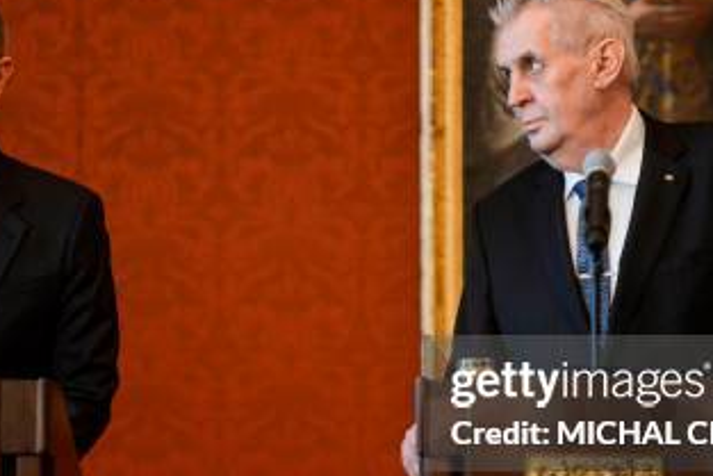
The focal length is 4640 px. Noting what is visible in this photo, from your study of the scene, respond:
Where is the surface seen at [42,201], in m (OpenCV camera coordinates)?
(-0.58, -0.07, 8.59)

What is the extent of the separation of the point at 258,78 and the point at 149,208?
1.49 ft

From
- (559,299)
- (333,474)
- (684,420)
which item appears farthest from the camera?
(333,474)

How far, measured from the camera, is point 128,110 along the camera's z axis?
12.4m

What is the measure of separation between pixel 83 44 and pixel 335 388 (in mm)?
1144

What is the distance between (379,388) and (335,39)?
942mm

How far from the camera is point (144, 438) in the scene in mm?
12360

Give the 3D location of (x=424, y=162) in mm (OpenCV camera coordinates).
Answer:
(179, -196, 12136)

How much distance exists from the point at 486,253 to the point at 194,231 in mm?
3826

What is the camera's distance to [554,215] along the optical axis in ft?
28.0

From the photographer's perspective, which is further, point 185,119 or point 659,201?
point 185,119

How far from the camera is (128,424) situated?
40.5 ft

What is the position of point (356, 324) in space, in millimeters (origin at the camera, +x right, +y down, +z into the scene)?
(0, 231, 12368)

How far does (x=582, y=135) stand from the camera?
336 inches

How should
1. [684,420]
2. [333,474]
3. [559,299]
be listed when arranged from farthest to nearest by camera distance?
[333,474], [559,299], [684,420]

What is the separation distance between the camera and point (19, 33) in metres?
12.4

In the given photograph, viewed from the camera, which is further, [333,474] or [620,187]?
[333,474]

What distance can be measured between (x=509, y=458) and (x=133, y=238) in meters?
5.46

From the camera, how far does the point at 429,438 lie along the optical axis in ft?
22.8

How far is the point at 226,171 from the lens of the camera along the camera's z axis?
12435 millimetres

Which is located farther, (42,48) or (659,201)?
(42,48)

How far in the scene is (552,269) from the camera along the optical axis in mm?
8443

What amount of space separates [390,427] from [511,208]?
12.1ft
